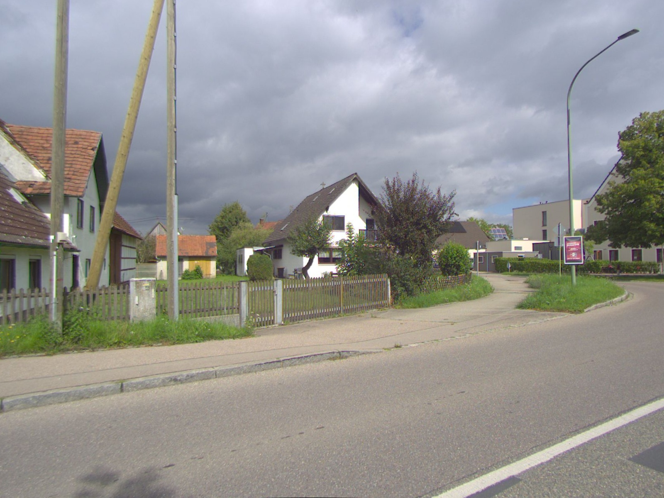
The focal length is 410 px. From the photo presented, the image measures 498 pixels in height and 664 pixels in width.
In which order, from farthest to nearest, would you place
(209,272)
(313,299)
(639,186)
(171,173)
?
1. (209,272)
2. (639,186)
3. (313,299)
4. (171,173)

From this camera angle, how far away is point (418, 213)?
16.8 metres

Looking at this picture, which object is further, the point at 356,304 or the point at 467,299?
the point at 467,299

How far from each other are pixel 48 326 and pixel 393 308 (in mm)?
9449

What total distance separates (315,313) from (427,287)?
6.61 meters

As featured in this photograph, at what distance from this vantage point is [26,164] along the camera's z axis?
1586 centimetres

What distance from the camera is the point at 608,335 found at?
775 cm

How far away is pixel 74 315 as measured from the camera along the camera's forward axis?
23.0ft

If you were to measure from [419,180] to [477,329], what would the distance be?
31.0ft

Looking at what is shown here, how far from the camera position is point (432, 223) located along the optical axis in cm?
1692

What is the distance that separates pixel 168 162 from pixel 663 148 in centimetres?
3512

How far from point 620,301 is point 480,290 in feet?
24.1

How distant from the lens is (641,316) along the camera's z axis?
9.99 m

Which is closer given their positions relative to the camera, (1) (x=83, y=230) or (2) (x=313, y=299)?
(2) (x=313, y=299)

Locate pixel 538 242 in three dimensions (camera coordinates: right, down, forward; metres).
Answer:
(29.56, -0.84, 60.01)

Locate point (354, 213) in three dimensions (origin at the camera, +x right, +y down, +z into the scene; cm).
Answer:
(199, -305, 3680)

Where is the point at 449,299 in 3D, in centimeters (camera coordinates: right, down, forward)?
(455, 190, 1605)

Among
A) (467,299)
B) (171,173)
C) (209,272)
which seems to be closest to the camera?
(171,173)

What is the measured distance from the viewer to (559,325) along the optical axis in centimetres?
863

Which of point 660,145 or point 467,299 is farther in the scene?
point 660,145

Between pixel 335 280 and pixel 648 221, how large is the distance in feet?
78.8

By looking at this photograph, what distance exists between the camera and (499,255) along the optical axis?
52716 mm

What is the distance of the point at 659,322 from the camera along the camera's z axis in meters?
9.24
